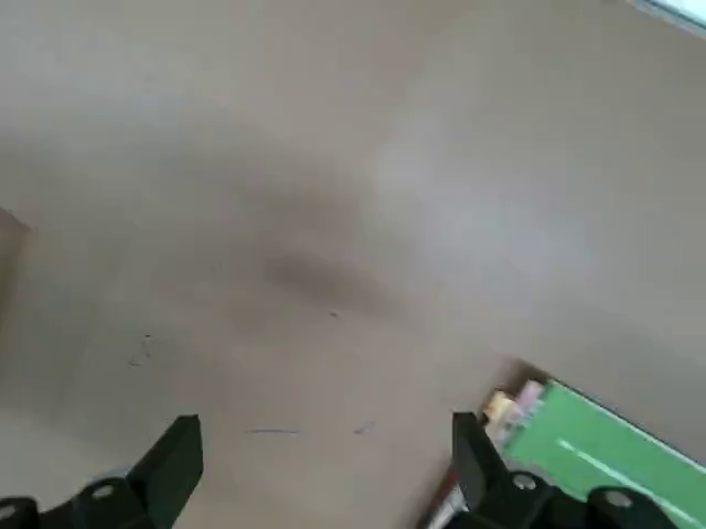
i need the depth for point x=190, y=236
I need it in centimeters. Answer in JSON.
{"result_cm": 34.0}
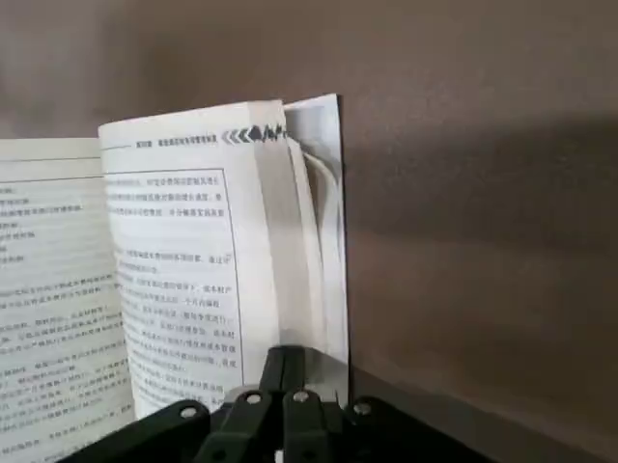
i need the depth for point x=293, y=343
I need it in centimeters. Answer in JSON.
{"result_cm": 14.0}
